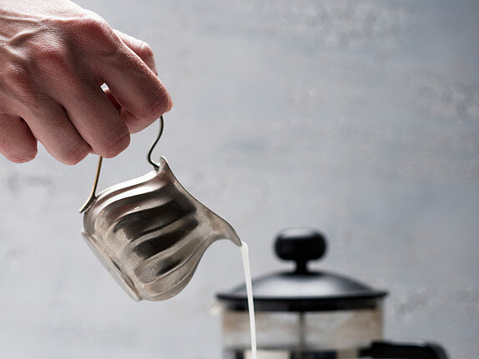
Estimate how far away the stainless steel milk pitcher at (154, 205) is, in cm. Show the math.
Edges: (99, 157), (183, 288)
Physical size: about 8.3 cm
Size in the image = sqrt((183 - 99)^2 + (288 - 157)^2) = 156 px
Focal length: about 2140 px
Depth = focal length * physical size / size in the image = 2140 * 8.3 / 156 = 113.9 cm
